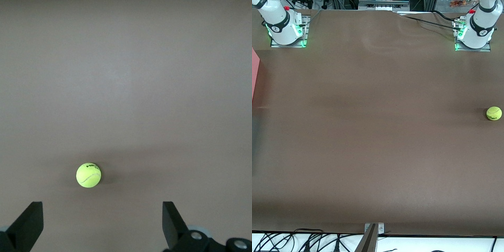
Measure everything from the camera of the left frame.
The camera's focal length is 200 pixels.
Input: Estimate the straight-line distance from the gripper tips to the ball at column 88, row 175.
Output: 0.395 m from the fingertips.
